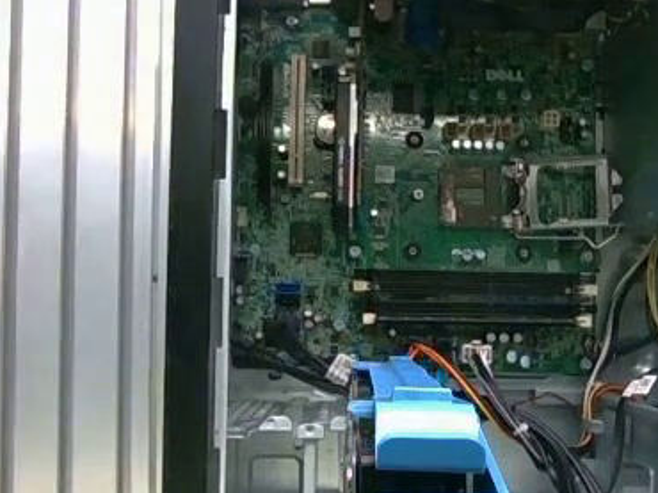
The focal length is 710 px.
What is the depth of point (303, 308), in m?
0.466
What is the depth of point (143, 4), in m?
0.493
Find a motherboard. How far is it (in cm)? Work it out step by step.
Location: (424, 180)
Opposite edges: (408, 344), (431, 30)
Apparent span = √((431 − 408)² + (344 − 30)²) = 315 px
Physical span ≈ 21.1 cm
Depth = focal length × physical span ÷ apparent span = 710 × 21.1 ÷ 315 = 47.6 cm
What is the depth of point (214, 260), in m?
0.315
